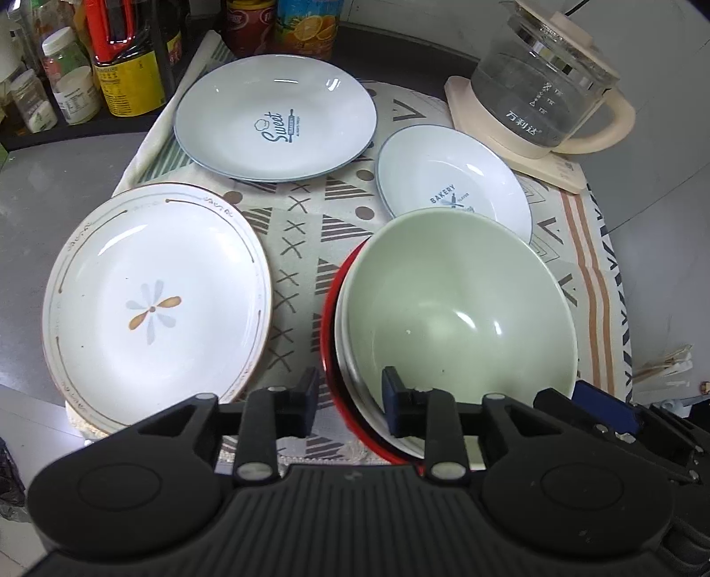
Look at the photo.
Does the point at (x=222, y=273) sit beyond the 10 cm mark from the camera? Yes
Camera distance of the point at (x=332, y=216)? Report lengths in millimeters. Roughly 291 mm
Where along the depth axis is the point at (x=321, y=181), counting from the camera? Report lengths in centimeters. Roughly 30.2 cm
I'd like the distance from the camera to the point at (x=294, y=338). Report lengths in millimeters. Roughly 250 mm
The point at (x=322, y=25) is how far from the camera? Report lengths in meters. Roughly 0.288 m
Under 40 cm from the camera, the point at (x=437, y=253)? Yes
